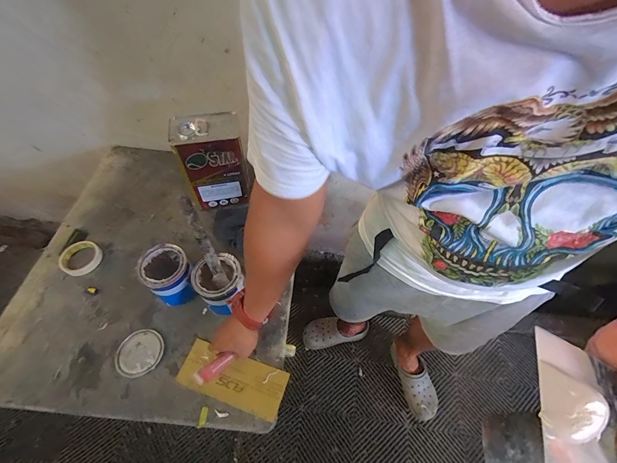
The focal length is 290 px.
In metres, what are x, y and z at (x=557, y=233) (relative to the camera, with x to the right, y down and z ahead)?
(0.247, 0.002, 0.290)

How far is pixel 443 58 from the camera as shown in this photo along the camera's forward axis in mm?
190

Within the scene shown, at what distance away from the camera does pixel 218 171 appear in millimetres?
767

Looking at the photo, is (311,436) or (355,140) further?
(311,436)

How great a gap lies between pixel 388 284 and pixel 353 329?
67.4cm

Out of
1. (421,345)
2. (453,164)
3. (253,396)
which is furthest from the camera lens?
(421,345)

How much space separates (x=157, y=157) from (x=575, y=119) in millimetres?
1084

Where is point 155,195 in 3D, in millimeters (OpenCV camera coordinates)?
(-476, -112, 906)

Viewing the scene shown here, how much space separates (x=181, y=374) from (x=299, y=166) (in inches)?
22.61

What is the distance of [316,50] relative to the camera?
8.04 inches

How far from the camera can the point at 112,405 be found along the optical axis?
0.596 meters

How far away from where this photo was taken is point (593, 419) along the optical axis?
23.5 cm

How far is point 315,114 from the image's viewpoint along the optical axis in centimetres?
24.1

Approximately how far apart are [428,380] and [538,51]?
122.2cm

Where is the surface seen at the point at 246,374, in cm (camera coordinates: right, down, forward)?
(-13.3, 30.9, 62.9)

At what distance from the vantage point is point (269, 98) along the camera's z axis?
24.7cm

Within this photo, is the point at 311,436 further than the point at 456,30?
Yes

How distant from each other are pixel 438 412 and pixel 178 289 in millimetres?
1084

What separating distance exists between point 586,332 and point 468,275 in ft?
4.075

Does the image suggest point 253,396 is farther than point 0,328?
No

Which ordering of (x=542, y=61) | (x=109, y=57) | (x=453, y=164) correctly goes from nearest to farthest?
(x=542, y=61)
(x=453, y=164)
(x=109, y=57)

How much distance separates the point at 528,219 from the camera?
289 mm

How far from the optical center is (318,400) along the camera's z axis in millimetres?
1146
